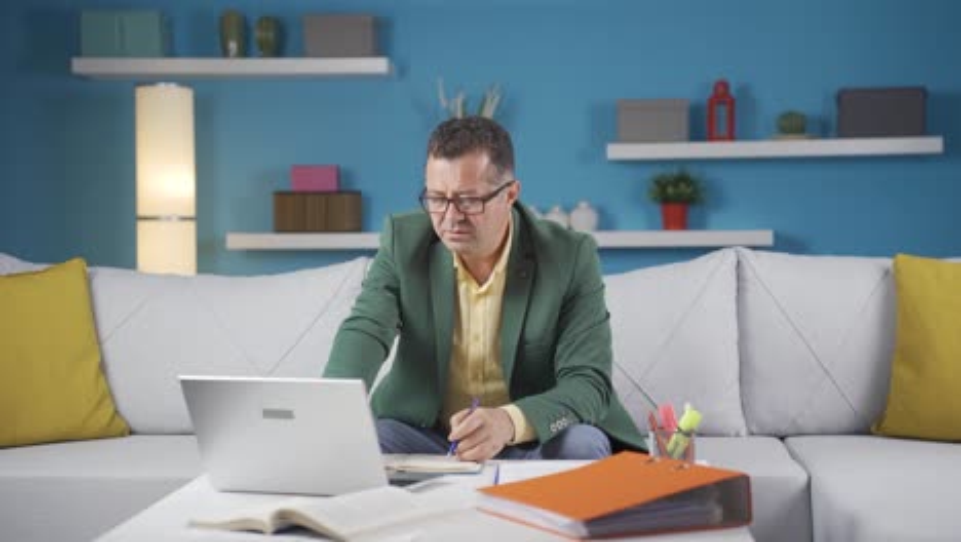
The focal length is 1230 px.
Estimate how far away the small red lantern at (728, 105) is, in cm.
465.6
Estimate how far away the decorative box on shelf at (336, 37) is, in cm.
469.9
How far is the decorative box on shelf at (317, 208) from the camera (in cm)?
474.2
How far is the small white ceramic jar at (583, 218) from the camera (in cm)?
470.7
